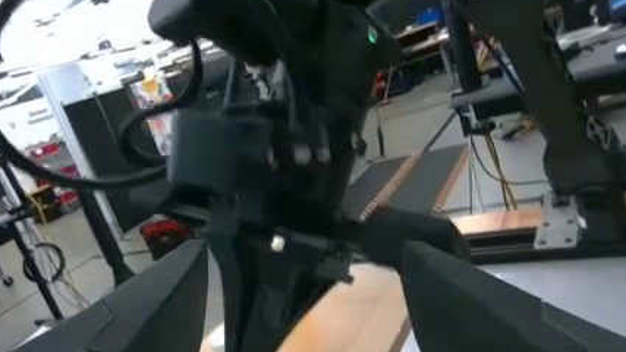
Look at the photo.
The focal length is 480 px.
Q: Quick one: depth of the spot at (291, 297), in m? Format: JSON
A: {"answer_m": 0.237}
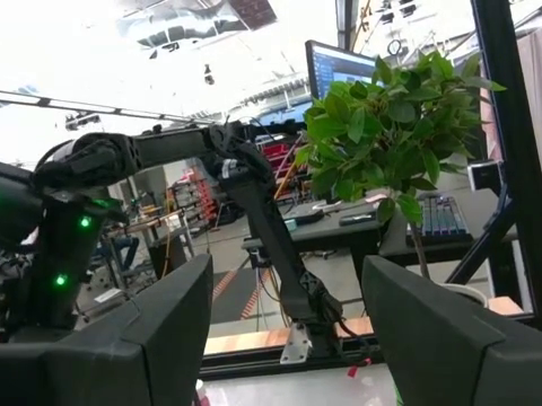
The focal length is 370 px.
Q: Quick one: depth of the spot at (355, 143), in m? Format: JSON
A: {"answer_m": 0.428}
